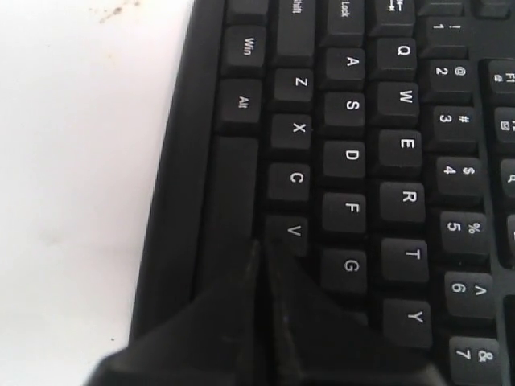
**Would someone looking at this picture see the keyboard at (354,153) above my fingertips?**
yes

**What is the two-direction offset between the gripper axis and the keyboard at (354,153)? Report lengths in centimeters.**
3 right and 3 up

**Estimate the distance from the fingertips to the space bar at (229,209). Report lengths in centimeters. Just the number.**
3

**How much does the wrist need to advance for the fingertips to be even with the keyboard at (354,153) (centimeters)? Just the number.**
3

